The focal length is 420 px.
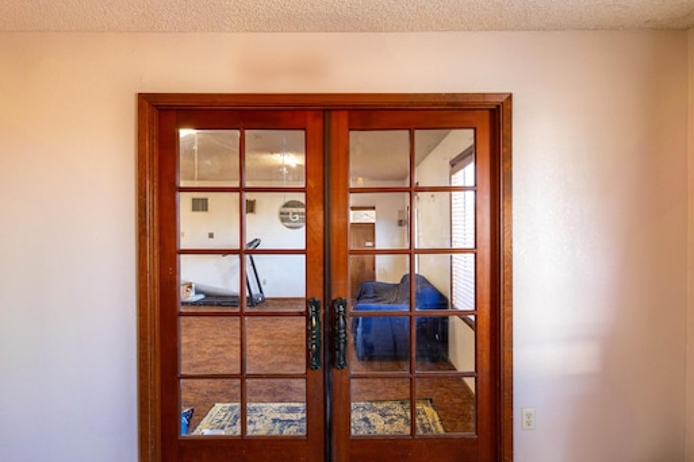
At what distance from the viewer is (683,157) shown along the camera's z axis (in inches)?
88.9

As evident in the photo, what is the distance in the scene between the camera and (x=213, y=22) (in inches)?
81.8

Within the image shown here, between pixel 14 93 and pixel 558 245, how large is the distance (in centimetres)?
295

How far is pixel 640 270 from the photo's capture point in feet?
7.43

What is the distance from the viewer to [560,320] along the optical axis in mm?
2258

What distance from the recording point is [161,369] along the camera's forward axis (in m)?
2.22

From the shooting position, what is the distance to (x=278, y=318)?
2249 mm

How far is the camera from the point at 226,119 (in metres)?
2.22

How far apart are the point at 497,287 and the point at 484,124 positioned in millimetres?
865

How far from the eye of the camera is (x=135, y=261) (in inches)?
84.8

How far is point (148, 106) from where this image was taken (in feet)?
7.03

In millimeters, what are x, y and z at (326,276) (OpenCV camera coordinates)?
(-112, 242, 2252)

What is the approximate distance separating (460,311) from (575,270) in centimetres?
63

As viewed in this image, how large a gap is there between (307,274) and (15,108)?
68.8 inches

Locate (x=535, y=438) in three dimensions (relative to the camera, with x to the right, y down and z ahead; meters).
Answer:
(0.98, 1.09, 2.25)

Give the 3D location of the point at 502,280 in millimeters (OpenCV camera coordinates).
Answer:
(803, 256, 2221)

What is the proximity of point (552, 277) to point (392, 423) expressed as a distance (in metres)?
1.15

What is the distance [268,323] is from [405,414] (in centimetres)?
88
